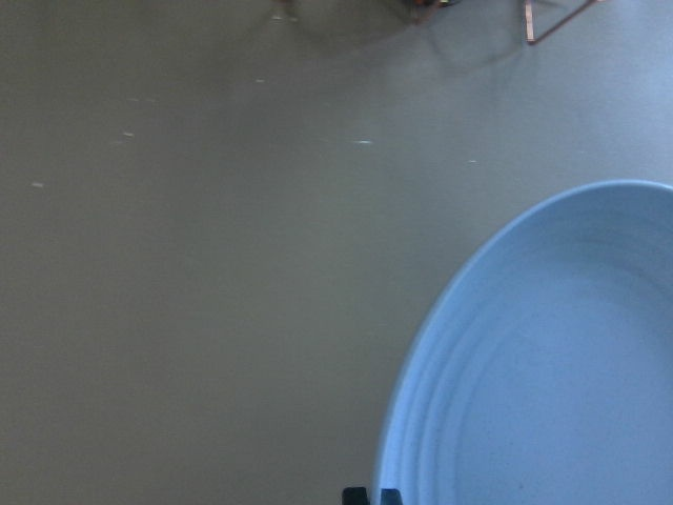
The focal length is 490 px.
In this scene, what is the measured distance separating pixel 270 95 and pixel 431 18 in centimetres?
12.7

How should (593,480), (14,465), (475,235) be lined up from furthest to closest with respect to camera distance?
(475,235)
(14,465)
(593,480)

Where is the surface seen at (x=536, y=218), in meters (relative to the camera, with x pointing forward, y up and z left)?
(0.185, 0.014, -0.075)

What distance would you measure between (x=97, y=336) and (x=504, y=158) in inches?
10.60

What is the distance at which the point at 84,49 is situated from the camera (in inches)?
9.97

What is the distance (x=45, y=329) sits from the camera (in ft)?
0.762

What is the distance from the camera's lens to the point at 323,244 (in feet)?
0.927

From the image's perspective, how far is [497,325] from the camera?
19.0cm

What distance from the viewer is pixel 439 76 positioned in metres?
0.321

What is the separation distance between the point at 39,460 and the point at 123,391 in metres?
0.046

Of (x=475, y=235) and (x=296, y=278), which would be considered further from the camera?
(x=475, y=235)

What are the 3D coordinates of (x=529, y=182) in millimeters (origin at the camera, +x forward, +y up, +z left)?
(335, 50, -132)

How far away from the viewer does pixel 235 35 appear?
0.280 m

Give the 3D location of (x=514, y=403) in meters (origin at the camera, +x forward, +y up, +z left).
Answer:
(0.191, -0.058, -0.070)

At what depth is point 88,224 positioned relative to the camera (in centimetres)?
24.4

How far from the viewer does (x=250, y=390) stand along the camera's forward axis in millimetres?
259

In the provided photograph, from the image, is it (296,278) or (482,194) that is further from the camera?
(482,194)

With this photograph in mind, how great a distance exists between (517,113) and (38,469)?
348mm

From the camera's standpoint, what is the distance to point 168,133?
262 mm

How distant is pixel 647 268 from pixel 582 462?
0.084 meters

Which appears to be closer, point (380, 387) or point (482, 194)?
point (380, 387)

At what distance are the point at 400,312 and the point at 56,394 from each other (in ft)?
0.604

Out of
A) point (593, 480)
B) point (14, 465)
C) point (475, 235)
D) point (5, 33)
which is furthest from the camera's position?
point (475, 235)
